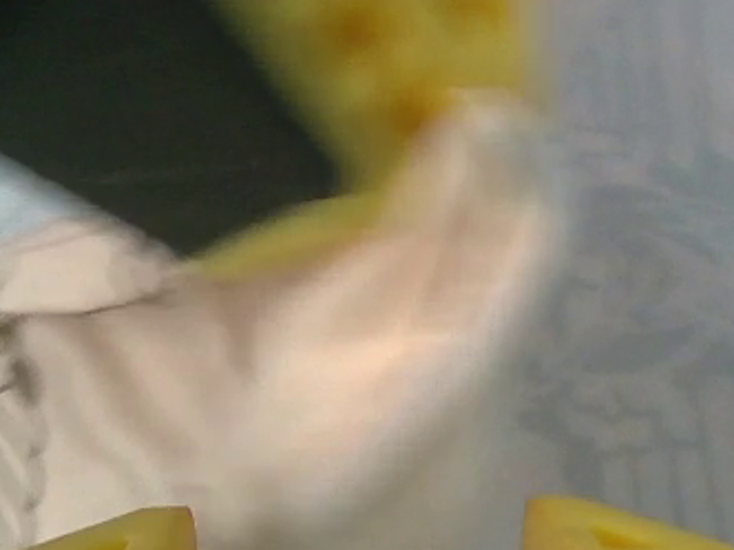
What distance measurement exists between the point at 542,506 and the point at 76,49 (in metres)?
0.07

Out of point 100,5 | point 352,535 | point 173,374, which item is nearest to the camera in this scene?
point 100,5

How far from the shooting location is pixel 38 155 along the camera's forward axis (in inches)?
3.87

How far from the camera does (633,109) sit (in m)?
0.23

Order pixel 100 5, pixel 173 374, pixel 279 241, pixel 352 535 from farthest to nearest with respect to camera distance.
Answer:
pixel 173 374, pixel 352 535, pixel 279 241, pixel 100 5

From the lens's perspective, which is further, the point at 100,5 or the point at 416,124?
the point at 416,124

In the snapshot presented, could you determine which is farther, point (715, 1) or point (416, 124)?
point (715, 1)

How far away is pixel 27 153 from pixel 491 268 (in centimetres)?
5.5

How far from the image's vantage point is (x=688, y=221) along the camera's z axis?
0.21 m

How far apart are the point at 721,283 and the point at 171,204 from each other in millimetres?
153

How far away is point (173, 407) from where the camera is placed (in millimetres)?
230

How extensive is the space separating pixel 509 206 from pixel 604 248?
0.426 ft

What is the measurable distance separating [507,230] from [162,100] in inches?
1.53

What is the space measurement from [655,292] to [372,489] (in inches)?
3.24

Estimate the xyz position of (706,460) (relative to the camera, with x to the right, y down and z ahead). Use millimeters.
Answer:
(74, 40, 192)

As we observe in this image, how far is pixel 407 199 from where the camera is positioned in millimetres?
90

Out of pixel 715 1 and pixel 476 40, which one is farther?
pixel 715 1

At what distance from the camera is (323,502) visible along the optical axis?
210 millimetres

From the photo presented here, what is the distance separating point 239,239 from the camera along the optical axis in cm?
9.5

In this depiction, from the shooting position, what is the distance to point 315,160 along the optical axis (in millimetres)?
79

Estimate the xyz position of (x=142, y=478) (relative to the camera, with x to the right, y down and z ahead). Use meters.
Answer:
(-0.058, 0.052, 0.224)

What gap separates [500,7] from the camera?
4.00 inches

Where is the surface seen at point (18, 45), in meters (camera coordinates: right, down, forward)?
(-0.034, -0.022, 0.082)
